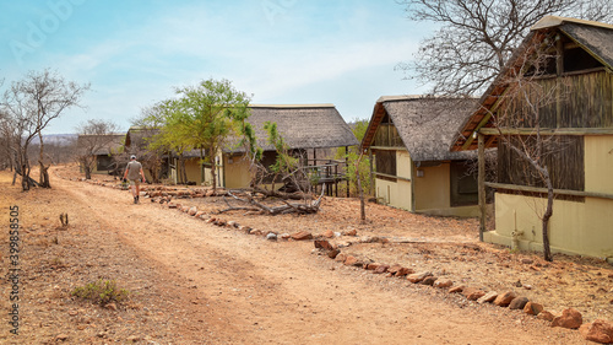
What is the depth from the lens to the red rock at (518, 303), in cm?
607.4
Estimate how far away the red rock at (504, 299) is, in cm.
622.3
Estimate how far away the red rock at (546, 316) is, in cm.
570.7
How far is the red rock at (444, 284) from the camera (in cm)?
696.1
